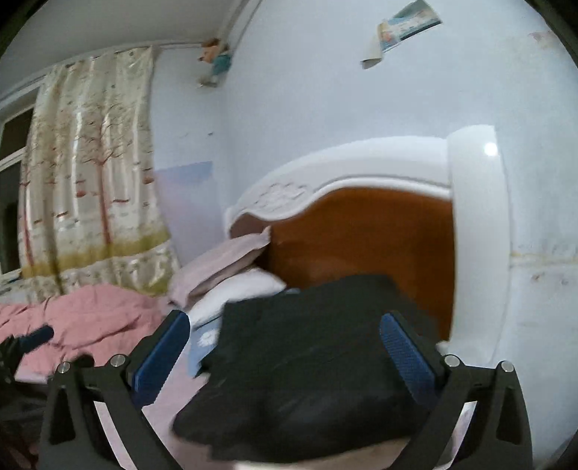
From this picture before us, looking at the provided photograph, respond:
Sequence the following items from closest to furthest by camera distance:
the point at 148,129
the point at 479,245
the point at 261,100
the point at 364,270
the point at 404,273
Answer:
the point at 479,245 → the point at 404,273 → the point at 364,270 → the point at 261,100 → the point at 148,129

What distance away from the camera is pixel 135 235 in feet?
3.781

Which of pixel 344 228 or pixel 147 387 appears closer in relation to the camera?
pixel 147 387

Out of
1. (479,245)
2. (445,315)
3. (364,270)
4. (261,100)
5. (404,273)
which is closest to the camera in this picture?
(479,245)

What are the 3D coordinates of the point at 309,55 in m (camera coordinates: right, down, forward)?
(0.077, -0.671, 0.653)

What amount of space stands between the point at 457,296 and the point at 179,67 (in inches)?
85.34

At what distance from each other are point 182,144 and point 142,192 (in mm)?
453

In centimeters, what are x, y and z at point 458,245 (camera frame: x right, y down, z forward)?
(33.3, 1.7, 35.7)

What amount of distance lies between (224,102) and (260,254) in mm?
1149

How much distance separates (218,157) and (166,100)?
64.5 centimetres

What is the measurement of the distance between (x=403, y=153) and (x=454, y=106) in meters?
0.171

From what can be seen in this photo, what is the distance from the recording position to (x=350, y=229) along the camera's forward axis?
0.603m

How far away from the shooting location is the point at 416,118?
41.5 cm

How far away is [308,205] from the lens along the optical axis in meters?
0.743

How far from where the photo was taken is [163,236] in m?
1.301

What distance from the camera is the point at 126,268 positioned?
3.694 feet

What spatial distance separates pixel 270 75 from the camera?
2.887 ft

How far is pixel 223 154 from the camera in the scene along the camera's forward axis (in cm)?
154.7

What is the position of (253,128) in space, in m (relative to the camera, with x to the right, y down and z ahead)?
(-0.183, -0.558, 1.097)

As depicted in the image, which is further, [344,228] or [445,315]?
[344,228]

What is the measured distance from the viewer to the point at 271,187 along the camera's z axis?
0.937 meters

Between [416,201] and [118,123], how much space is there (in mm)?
1742

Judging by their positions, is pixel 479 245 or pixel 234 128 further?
pixel 234 128
